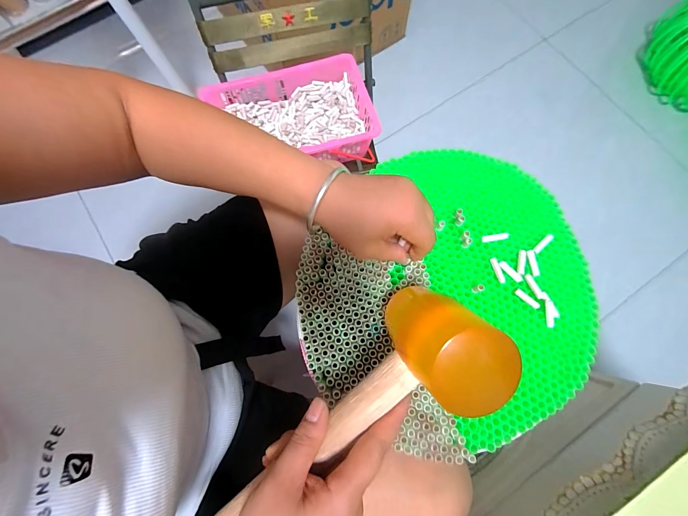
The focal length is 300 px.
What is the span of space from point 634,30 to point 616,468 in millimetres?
1554

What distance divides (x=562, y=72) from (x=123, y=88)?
1346 mm

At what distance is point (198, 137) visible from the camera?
10.33 inches

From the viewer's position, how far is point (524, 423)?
0.298m

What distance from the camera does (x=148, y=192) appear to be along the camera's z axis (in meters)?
0.937

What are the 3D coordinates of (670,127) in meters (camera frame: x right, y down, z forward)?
(1.138, -0.454, 1.040)

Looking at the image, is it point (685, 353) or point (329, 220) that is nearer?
point (329, 220)

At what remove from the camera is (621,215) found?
0.944 m

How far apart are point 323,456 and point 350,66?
70.2 centimetres

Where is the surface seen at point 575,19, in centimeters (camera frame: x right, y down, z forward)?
(91.3, -93.8, 117.7)

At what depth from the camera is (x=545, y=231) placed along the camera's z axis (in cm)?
34.1

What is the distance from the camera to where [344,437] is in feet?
0.715

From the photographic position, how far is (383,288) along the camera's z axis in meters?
0.316

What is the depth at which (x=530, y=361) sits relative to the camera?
311 mm

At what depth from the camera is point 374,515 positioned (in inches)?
12.13

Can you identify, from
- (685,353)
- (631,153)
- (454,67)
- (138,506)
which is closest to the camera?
(138,506)

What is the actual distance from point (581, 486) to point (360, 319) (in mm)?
336

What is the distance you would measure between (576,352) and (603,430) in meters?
0.290

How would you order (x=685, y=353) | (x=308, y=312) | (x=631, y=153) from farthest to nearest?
(x=631, y=153)
(x=685, y=353)
(x=308, y=312)

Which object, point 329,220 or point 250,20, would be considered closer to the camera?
point 329,220

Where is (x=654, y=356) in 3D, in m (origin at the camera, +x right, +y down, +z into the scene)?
(0.868, 0.276, 0.835)

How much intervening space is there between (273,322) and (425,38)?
1.160 meters

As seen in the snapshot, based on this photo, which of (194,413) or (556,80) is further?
(556,80)
